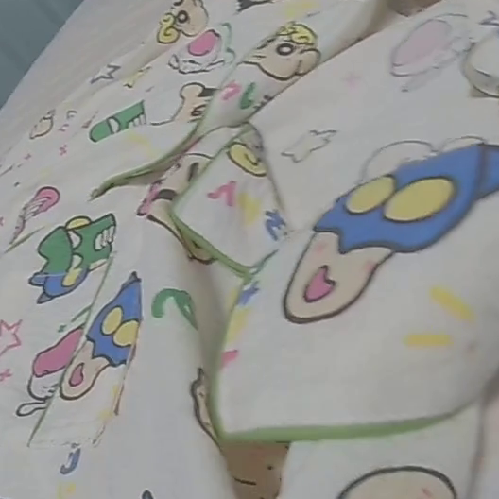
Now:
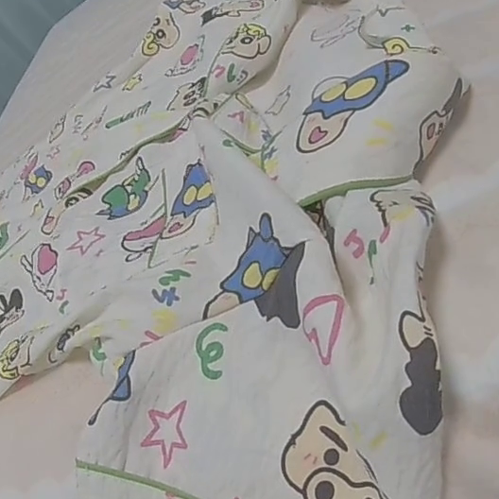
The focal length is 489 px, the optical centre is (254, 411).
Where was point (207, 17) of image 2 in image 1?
[245, 2]
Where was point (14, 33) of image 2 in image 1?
[50, 3]
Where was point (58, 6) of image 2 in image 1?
out of view
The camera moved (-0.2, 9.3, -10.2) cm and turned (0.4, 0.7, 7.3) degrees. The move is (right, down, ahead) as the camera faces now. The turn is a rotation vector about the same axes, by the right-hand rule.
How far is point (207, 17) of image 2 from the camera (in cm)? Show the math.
Same point in image 1: (245, 2)
Lens distortion: too large to triangulate
Depth by eye: about 36.8 cm
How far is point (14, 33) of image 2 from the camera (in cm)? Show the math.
Same point in image 1: (50, 3)
Lens distortion: too large to triangulate
Depth by eye: about 125.6 cm
